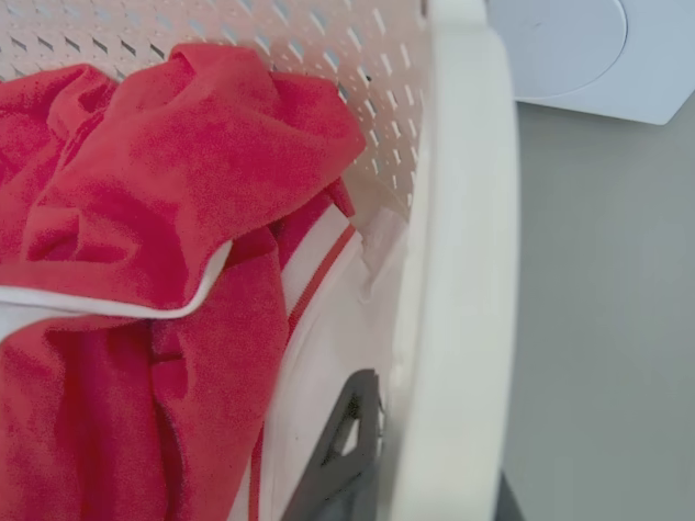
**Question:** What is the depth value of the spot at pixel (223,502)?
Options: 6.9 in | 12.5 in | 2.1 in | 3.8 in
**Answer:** 6.9 in

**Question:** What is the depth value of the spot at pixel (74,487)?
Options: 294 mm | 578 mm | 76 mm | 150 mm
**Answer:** 150 mm

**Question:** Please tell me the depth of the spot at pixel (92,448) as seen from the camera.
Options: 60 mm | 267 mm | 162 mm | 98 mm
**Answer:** 162 mm

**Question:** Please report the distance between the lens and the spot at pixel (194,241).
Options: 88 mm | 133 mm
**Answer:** 133 mm

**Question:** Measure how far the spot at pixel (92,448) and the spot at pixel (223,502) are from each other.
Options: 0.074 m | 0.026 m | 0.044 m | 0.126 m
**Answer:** 0.044 m

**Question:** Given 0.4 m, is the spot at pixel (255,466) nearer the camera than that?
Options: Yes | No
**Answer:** Yes

